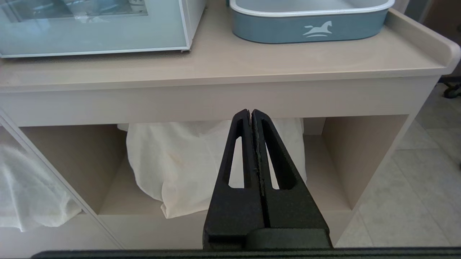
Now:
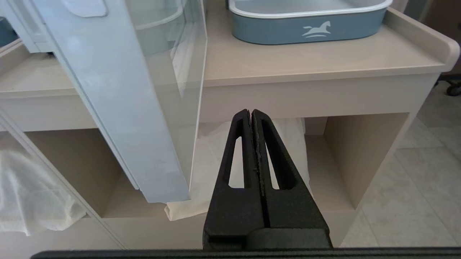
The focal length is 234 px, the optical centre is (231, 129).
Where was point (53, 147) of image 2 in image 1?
[48, 143]
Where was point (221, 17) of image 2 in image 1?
[221, 14]
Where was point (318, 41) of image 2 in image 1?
[319, 40]
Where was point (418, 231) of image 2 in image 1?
[413, 231]
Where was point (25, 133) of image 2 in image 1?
[20, 128]
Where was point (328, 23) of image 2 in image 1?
[330, 23]
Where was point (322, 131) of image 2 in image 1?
[320, 131]
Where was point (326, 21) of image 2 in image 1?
[327, 20]
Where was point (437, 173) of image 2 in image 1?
[433, 175]
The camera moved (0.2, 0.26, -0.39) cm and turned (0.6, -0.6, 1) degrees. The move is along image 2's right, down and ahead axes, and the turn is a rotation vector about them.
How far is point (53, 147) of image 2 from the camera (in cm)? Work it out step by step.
In image 1: (48, 143)
Lens distortion: small
Corrected for the turn = (48, 143) rotated by (-0.6, 0.6, -1) degrees = (52, 148)
Parallax in x = 52 - 53 = -1 px, too small to triangulate
Depth by eye ≈ 58.2 cm
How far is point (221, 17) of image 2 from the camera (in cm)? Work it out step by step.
In image 1: (221, 14)
Lens distortion: small
Corrected for the turn = (221, 14) rotated by (-0.6, 0.6, -1) degrees = (222, 17)
Parallax in x = 222 - 221 = 1 px, too small to triangulate
Depth by eye ≈ 64.4 cm
